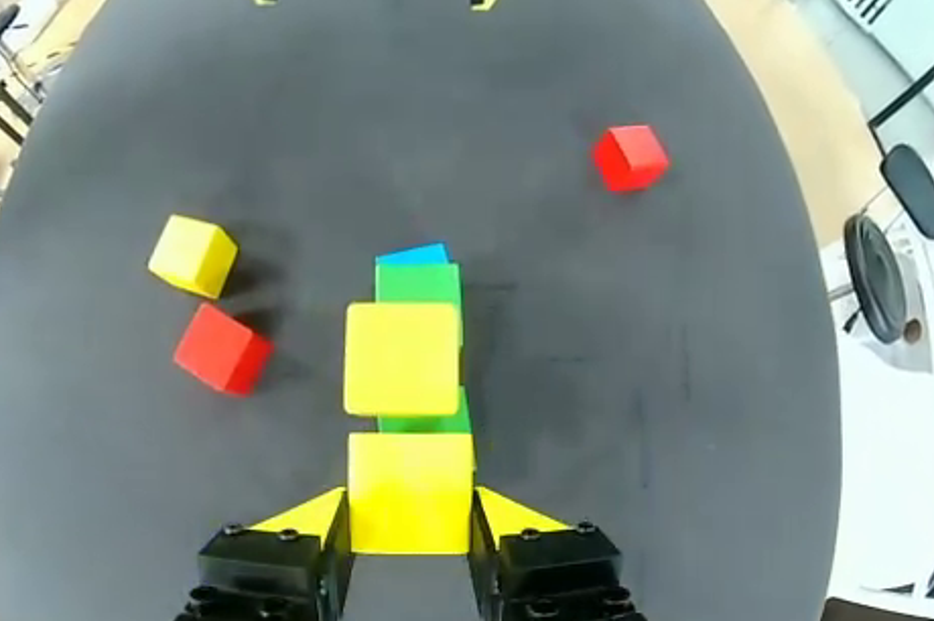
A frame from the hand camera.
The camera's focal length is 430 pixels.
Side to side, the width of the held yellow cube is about 2.9 cm.
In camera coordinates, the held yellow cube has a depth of 9.4 cm.
